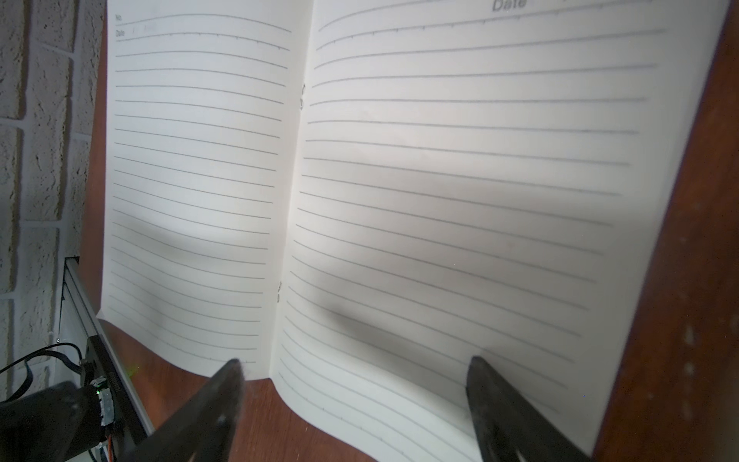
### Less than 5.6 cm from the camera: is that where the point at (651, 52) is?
nope

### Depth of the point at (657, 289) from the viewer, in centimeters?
7.1 cm

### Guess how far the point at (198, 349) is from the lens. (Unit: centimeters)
17.6 cm

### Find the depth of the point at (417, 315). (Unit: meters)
0.107 m

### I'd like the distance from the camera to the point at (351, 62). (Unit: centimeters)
12.0 cm

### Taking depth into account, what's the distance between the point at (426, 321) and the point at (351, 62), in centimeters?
11.2 cm

